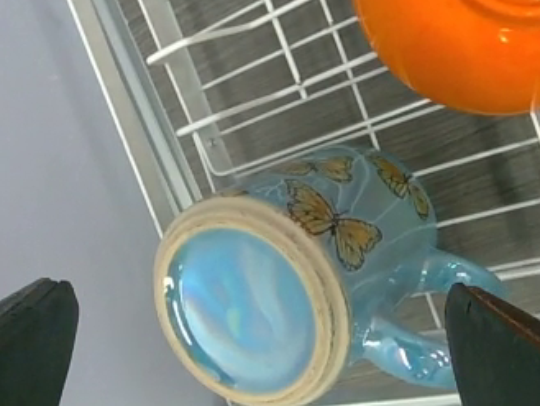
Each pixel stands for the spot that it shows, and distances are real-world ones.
distance pixel (350, 293) to pixel (68, 69):
32.1 cm
blue mug (x, y):
(297, 288)
depth of pixel (171, 178):
43.0 cm
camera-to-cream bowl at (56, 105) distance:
cream bowl not visible
